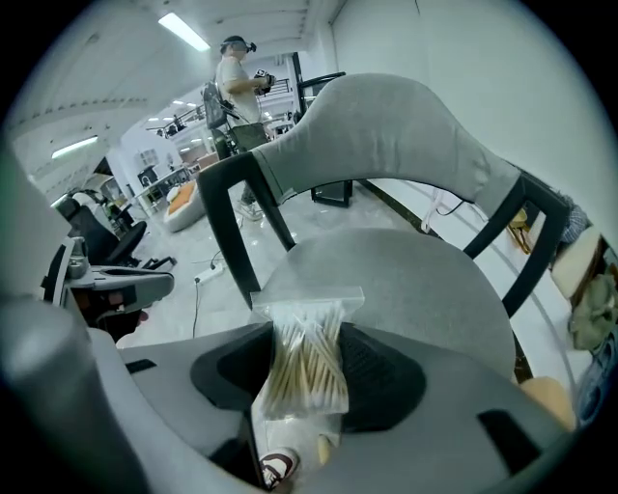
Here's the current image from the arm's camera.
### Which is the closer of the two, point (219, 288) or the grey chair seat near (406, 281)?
The grey chair seat near (406, 281).

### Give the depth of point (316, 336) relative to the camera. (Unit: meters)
0.090 meters.

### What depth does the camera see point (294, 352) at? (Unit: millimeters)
84 millimeters.

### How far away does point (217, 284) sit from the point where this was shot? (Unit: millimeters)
809 millimeters.

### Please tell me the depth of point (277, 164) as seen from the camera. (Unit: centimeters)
23.7 centimeters.

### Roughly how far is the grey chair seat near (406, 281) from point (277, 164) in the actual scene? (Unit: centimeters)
29.2 centimeters.

